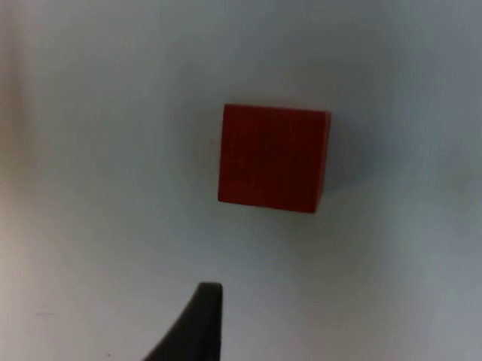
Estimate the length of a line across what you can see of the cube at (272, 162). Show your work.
Actual size ≈ 4.9 cm
Edges: (268, 208), (277, 107)
Apparent size = sqrt((277 - 268)^2 + (208 - 107)^2) = 101 px
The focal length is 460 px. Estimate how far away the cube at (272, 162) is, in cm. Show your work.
Depth = focal length * actual size / apparent size = 460 * 4.9 / 101 = 22.3 cm
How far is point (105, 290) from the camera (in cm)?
30.9
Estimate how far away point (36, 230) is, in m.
0.317
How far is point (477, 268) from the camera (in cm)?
24.5
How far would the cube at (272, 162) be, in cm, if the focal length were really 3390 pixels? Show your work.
Depth = focal length * actual size / apparent size = 3390 * 4.9 / 101 = 164.5 cm
